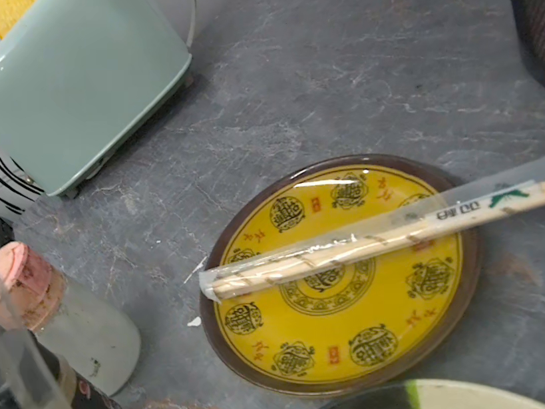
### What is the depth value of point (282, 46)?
18.9 in

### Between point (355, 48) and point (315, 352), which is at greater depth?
point (355, 48)

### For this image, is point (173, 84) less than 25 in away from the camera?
yes

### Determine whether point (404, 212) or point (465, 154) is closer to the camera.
point (404, 212)

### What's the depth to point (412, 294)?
9.9 in

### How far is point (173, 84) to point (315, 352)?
13.0 in

